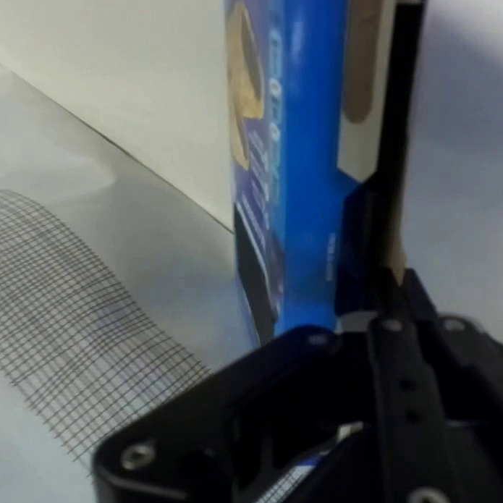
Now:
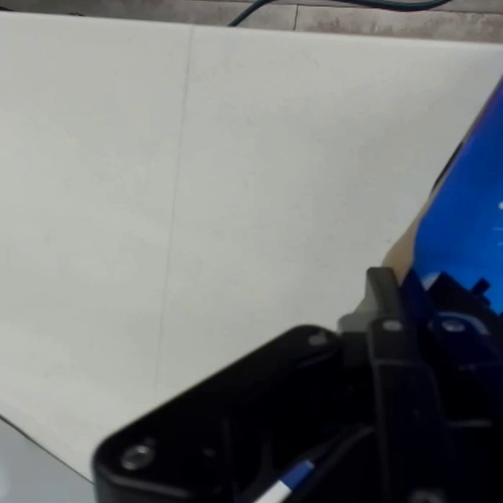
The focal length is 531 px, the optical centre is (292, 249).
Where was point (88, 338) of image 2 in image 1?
[164, 63]
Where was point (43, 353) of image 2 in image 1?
[130, 79]
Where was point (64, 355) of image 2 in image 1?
[146, 80]
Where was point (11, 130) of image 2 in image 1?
out of view
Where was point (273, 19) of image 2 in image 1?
out of view
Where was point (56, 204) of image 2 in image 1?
out of view
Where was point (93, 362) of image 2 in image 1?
[170, 85]
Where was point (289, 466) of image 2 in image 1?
on the gripper
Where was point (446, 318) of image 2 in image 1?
on the gripper
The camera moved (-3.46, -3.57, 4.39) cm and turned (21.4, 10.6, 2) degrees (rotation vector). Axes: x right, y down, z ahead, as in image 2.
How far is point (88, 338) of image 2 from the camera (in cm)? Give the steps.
Same point in image 1: (164, 63)
Lens distortion: small
With the camera's turn undone = (164, 63) rotated by (-21.4, -10.6, -2) degrees = (61, 270)
Disparity in y = 270 - 338 = -68 px
Pixels from centre = 270 - 249 = 21 px
Depth = (focal length * move down - pixels from centre * move ahead) / disparity = (531 * (-3.57) - 21 * 4.39) / (-68) = (-1895.67 - 92.19) / (-68) = -1987.86 / (-68) = 29.2 cm
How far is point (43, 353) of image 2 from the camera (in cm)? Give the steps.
Same point in image 1: (130, 79)
Lens distortion: small
With the camera's turn undone = (130, 79) rotated by (-21.4, -10.6, -2) degrees = (22, 286)
Disparity in y = 286 - 353 = -67 px
Pixels from centre = 286 - 249 = 37 px
Depth = (focal length * move down - pixels from centre * move ahead) / disparity = (531 * (-3.57) - 37 * 4.39) / (-67) = (-1895.67 - 162.43) / (-67) = -2058.1 / (-67) = 30.7 cm
